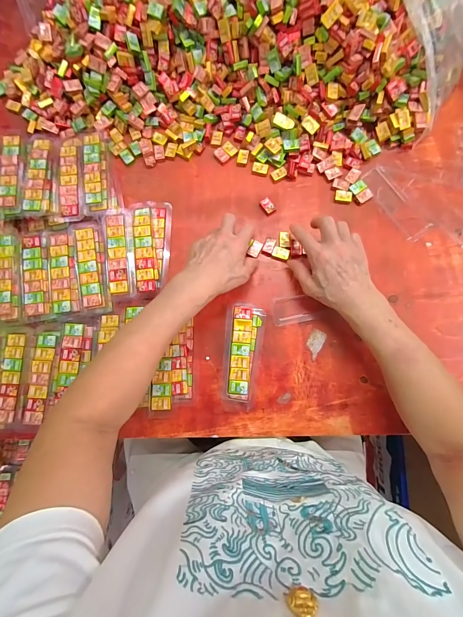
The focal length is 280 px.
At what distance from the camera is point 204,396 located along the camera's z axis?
410 millimetres

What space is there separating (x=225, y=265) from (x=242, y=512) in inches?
10.15

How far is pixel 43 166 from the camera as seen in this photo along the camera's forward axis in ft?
1.44

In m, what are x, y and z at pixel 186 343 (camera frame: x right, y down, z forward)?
(-0.065, 0.051, 0.409)

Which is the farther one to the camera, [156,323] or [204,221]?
[204,221]

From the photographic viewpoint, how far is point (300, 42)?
1.381 feet

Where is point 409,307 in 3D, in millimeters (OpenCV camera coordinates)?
(266, -1, 420)

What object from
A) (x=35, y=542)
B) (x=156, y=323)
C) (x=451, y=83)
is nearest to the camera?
(x=35, y=542)

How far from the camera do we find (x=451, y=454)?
29.7cm

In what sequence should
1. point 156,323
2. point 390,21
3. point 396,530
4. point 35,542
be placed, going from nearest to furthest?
point 35,542 → point 396,530 → point 156,323 → point 390,21

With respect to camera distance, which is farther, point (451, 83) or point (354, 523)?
point (451, 83)

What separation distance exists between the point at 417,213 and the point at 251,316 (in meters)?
0.31

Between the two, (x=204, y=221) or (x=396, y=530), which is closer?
(x=396, y=530)

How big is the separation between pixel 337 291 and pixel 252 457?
0.772ft

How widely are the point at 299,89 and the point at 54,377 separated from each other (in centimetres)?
56.2

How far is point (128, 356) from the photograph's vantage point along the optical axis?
293mm

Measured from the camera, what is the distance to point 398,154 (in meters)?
0.46

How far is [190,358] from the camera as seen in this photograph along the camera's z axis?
1.346 feet

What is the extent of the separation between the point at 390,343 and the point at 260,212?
0.27m

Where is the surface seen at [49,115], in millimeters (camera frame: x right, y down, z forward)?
(-315, -334, 487)

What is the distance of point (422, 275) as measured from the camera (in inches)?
16.77

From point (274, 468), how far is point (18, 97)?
0.73m

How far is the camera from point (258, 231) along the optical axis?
0.45 meters
